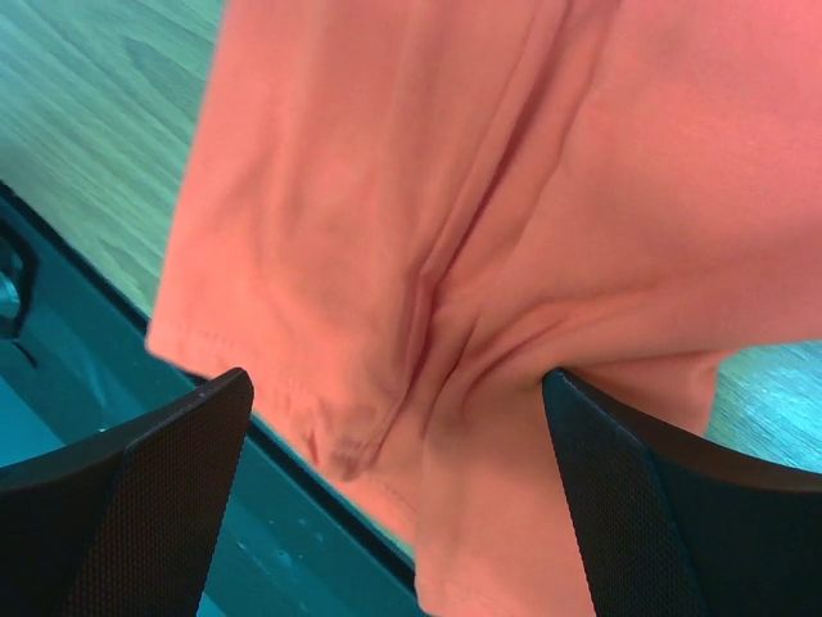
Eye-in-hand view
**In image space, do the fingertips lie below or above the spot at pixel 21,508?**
above

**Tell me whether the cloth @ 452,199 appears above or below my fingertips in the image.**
above

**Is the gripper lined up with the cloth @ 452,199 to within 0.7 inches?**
no

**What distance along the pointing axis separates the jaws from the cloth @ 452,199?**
3.7 centimetres

